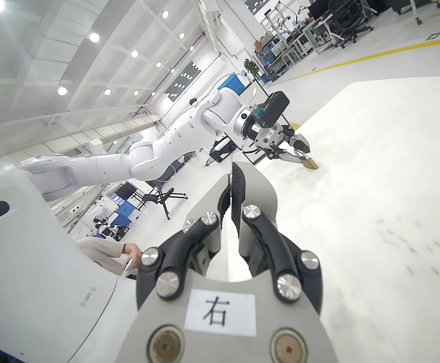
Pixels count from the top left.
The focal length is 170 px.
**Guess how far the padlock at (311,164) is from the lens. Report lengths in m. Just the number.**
0.367

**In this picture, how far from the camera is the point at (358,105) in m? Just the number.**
0.408

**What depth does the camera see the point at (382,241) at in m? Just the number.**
0.190

